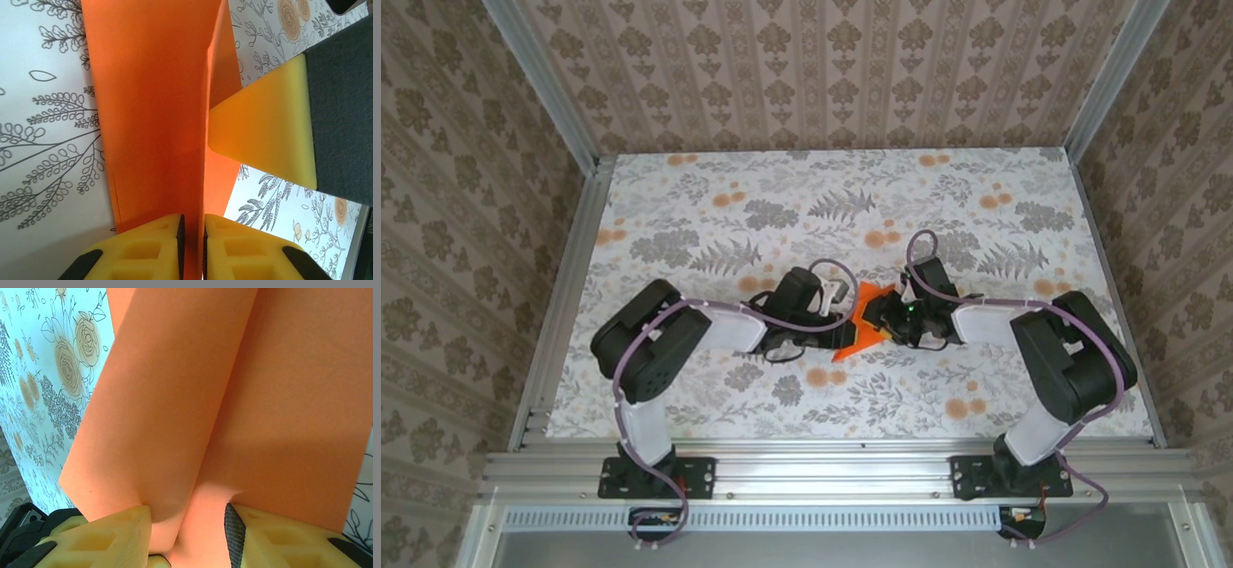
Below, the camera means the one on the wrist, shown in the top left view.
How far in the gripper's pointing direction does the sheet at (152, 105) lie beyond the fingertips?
About 0.9 inches.
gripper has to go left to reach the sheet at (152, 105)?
Yes.
